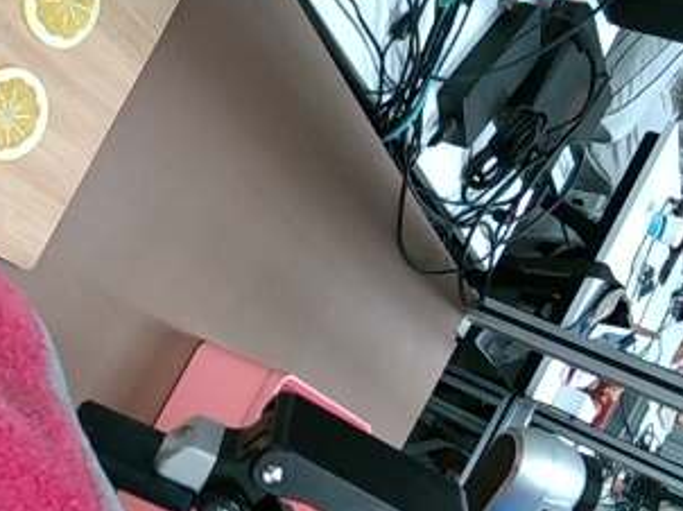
point [534, 3] farther than point [405, 482] by ... 80.4 cm.
Euclidean distance point [405, 482] to point [200, 5] ... 46.5 cm.
point [270, 299] rearward offset from point [215, 462] ... 59.9 cm.
